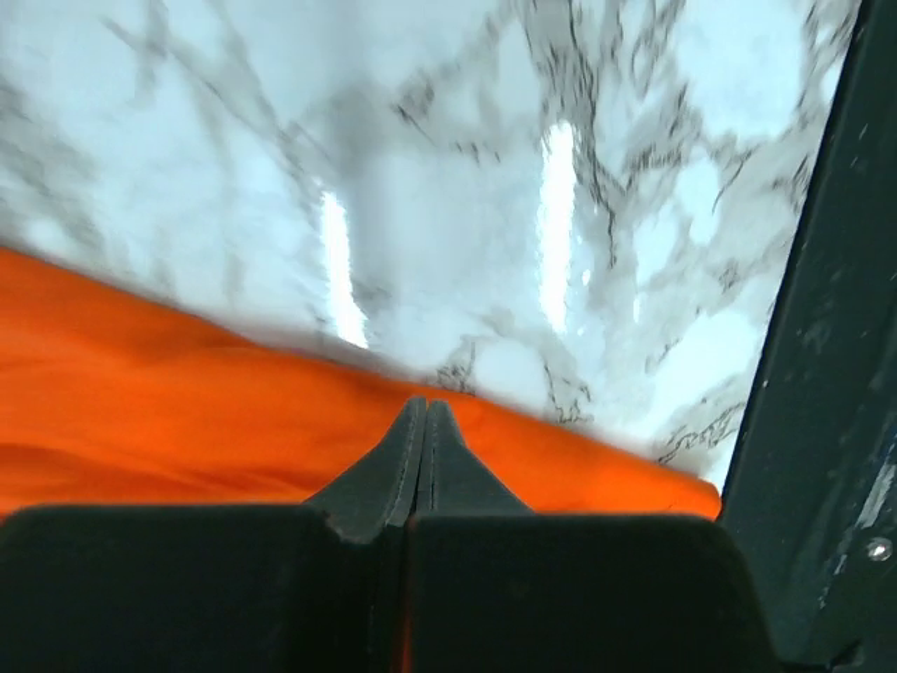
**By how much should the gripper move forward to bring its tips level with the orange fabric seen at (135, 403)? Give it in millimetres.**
17 millimetres

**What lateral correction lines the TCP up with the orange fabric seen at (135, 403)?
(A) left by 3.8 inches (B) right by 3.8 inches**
(A) left by 3.8 inches

